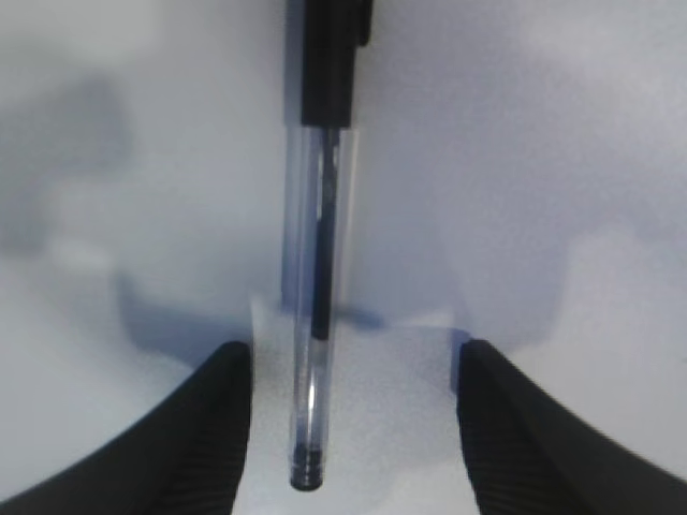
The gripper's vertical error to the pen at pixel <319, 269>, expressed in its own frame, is twenty-six millimetres up.
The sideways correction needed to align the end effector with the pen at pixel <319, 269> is eight millimetres to the left.
